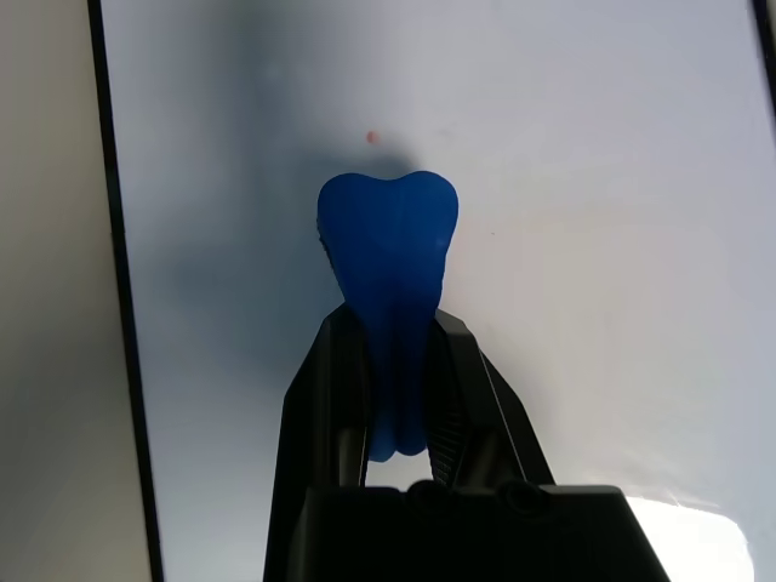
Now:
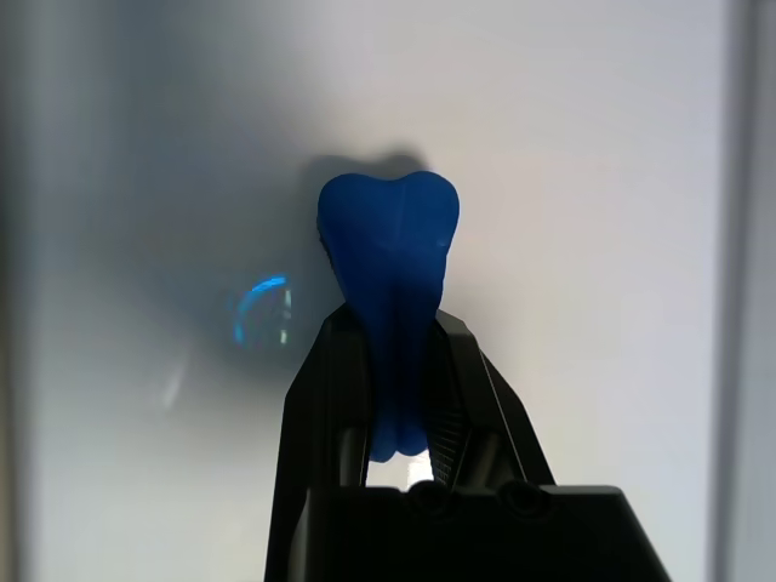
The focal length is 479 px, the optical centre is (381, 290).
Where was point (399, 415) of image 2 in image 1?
moved
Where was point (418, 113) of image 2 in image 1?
[426, 100]
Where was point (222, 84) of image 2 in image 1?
[267, 112]
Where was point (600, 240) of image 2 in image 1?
[626, 178]
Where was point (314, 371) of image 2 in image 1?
on the gripper
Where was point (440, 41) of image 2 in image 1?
[434, 39]
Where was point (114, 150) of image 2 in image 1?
[198, 177]
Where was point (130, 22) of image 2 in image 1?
[199, 83]
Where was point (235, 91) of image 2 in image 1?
[278, 115]
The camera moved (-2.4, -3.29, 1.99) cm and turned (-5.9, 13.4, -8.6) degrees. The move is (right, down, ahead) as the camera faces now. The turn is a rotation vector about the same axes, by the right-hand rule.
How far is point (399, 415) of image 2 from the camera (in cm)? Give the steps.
Match in image 1: it moved, so can't triangulate
Estimated depth ≈ 12.6 cm
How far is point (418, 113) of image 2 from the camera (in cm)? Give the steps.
Match in image 1: (426, 100)
Lens distortion: small
Without the rotation = (426, 100) rotated by (5.9, -13.4, 8.6) degrees = (346, 42)
Parallax in x = 346 − 418 = -72 px
Pixels from centre = 346 − 381 = -35 px
Depth = (focal length × move right − pixels from centre × move ahead) ÷ parallax = (479 × (-2.4) − (-35) × 1.99) ÷ (-72) = (-1149.6 − (-69.65)) ÷ (-72) = -1079.95 ÷ (-72) = 15.0 cm
